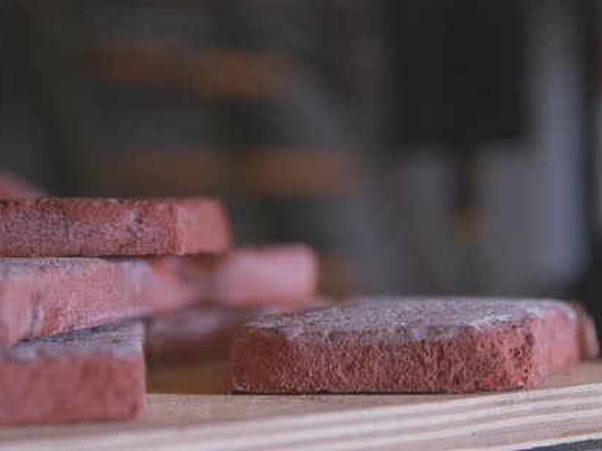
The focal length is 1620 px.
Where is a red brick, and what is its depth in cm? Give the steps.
Pixel: (407, 347)
Edges: (230, 356), (581, 333)
Span in pixels = sqrt((581 - 230)^2 + (356 - 333)^2) = 352 px
Actual span ≈ 12.5 cm
Depth = focal length * actual span / span in pixels = 1620 * 12.5 / 352 = 57.5 cm
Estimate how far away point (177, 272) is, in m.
0.729
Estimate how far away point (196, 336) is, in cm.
72.0
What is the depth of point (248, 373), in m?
0.583
